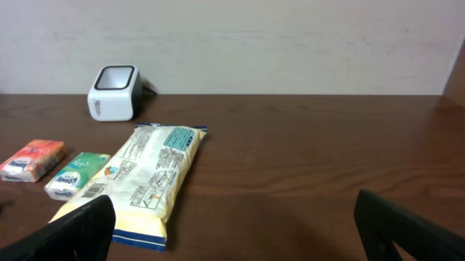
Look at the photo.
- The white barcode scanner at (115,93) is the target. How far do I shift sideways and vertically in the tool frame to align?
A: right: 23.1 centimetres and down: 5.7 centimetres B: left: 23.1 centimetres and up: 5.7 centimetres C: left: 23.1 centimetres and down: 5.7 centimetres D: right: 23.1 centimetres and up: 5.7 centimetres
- C
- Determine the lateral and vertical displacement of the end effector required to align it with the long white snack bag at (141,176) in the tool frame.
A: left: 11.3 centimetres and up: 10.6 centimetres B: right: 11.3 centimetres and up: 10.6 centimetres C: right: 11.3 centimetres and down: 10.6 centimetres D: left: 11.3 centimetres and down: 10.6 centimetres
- D
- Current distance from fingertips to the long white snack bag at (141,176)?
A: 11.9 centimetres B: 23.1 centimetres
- B
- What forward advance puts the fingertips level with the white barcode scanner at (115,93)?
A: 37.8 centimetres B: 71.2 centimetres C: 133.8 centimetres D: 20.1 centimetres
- A
